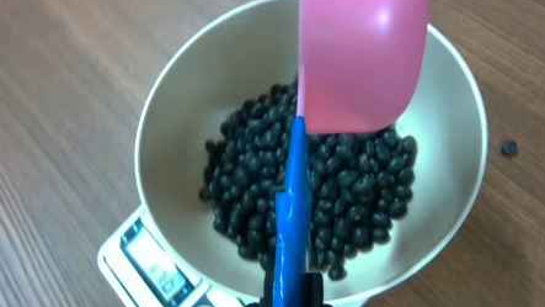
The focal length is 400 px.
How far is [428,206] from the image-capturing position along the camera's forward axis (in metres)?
0.209

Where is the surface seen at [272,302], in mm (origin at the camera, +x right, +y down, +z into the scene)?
(0, 33, 86)

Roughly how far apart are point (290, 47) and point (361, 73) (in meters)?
0.132

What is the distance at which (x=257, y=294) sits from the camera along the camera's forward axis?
6.85 inches

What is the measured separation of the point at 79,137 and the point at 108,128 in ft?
0.089

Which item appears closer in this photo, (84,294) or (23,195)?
(84,294)

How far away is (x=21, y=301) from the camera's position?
29.6cm

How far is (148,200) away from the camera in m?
0.193

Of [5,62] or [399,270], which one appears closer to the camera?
[399,270]

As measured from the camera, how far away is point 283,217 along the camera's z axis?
0.310 ft

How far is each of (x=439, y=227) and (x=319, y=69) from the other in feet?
0.320

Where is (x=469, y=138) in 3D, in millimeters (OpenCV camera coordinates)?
(92, -7, 183)

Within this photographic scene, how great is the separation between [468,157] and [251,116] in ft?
0.418

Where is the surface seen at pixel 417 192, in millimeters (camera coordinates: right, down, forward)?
(83, 23, 224)

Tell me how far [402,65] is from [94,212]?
0.270 m

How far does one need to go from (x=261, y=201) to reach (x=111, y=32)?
0.858 ft

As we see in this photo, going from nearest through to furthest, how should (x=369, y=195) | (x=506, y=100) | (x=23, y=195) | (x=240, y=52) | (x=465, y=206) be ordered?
(x=465, y=206) < (x=369, y=195) < (x=240, y=52) < (x=506, y=100) < (x=23, y=195)

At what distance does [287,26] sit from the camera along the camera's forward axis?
239mm

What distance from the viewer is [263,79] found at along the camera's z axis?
10.44 inches

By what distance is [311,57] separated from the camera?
0.420 ft

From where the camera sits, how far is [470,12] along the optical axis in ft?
1.054

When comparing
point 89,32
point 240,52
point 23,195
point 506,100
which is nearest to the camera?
point 240,52

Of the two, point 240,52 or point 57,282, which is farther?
point 57,282
